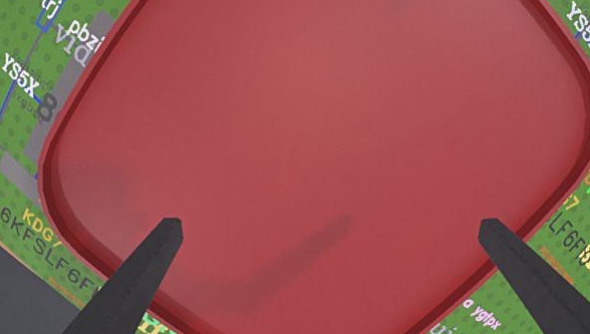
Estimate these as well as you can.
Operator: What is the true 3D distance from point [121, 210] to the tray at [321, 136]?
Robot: 0.124 metres
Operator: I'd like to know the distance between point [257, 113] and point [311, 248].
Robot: 0.081 metres
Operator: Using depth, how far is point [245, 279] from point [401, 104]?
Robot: 0.134 metres
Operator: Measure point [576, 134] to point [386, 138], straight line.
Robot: 0.121 metres
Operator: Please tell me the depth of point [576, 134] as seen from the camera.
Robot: 0.198 metres
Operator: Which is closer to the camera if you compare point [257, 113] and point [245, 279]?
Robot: point [257, 113]
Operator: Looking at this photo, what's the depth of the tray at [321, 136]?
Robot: 0.204 metres
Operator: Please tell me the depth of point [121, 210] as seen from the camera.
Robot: 0.220 metres
